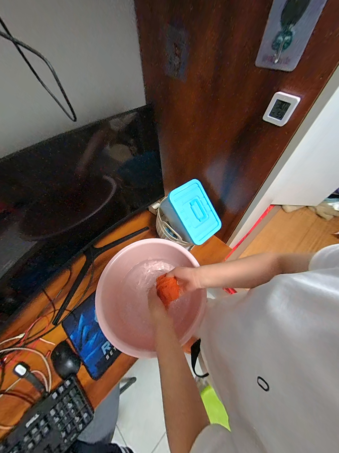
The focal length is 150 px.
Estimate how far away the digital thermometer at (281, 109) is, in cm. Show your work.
Edges: (289, 94), (273, 124)
Actual size ≈ 6.7 cm
Size in the image = √((289 − 273)² + (124 − 94)²) = 34 px
Depth = focal length × actual size ÷ size in the image = 150 × 6.7 ÷ 34 = 29.6 cm
